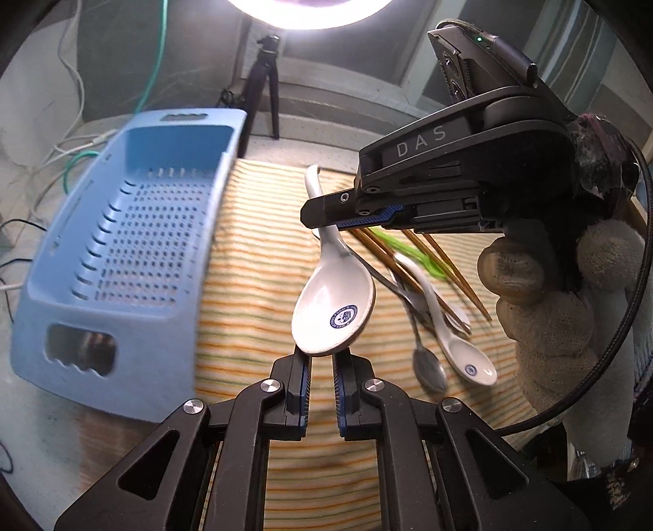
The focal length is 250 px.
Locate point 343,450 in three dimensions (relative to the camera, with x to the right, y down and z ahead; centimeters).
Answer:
(1.6, 13.4, 15.3)

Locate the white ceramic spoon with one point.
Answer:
[333,302]

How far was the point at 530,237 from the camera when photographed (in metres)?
0.07

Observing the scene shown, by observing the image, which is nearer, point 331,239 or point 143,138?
point 331,239

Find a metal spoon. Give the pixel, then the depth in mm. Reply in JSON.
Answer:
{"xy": [429, 368], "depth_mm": 210}

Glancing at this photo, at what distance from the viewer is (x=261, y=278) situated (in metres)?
0.22

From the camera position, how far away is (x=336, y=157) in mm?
454

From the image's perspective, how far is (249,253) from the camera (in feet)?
0.76

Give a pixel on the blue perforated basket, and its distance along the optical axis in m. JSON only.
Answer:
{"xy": [123, 262], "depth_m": 0.212}

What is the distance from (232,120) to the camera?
0.28 meters

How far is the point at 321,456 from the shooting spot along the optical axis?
14.7 cm

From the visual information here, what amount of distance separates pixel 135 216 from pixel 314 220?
0.25 meters

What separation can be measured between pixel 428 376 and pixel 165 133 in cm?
42.4

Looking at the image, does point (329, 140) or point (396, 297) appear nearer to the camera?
point (396, 297)

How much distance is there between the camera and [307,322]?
0.12 meters

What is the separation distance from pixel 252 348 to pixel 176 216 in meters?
0.20

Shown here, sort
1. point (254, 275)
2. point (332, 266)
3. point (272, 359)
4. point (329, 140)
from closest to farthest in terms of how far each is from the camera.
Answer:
point (332, 266) < point (272, 359) < point (254, 275) < point (329, 140)

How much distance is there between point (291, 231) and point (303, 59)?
45.2cm

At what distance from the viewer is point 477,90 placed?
0.08 m

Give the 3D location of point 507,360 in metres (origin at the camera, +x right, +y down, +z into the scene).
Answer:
(0.229, 0.109, 0.233)

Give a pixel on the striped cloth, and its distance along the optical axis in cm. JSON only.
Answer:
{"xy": [253, 311], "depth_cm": 19.9}
